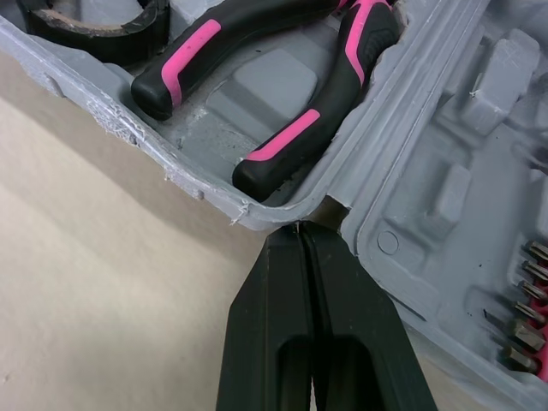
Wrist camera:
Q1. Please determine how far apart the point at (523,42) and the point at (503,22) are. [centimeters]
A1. 2.1 centimeters

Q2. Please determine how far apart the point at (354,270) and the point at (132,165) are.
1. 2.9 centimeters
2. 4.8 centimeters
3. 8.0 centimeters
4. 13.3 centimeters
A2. 3. 8.0 centimeters

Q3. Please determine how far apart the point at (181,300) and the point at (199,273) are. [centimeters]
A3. 0.9 centimeters

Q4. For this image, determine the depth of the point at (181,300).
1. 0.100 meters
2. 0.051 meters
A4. 1. 0.100 meters

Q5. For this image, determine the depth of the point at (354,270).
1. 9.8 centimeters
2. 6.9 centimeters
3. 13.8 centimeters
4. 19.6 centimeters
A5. 2. 6.9 centimeters

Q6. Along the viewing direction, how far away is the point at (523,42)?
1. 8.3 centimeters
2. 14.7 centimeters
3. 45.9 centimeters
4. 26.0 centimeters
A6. 2. 14.7 centimeters

